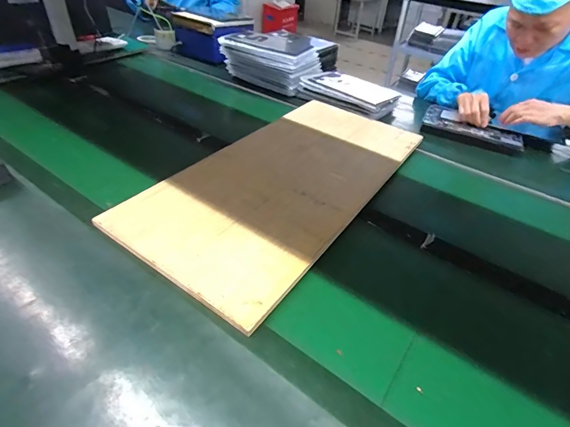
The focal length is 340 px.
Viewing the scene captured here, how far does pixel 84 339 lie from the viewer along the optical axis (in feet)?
1.492

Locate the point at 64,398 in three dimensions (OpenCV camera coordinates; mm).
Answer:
(-258, 217, 403)

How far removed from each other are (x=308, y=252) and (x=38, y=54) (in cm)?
116.7

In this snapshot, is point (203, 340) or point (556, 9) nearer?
point (203, 340)

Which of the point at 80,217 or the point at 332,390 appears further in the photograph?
the point at 80,217

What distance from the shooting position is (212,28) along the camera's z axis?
119.9cm

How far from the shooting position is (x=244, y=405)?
0.390 m

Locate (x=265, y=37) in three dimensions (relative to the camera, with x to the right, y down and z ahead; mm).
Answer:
(-64, -578, 1134)

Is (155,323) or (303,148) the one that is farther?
(303,148)

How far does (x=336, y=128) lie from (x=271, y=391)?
68.6 cm

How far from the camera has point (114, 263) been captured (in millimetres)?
530

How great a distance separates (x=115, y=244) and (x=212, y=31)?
0.934 meters

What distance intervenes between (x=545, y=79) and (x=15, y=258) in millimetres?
1319

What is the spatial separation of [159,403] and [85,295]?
199 mm

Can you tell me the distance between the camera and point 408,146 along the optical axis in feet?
2.807

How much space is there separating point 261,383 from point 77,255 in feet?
1.162

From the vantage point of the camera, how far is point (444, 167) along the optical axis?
34.91 inches

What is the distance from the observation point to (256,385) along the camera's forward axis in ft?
1.320

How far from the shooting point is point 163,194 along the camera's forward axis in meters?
0.642

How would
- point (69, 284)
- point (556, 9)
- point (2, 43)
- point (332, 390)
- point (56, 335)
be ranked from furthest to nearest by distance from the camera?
point (2, 43) > point (556, 9) > point (69, 284) > point (56, 335) > point (332, 390)

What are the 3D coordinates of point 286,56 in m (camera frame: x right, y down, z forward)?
(0.005, -0.467, 1.026)

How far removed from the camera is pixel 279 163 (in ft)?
2.437

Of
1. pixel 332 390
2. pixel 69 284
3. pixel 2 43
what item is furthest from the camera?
pixel 2 43
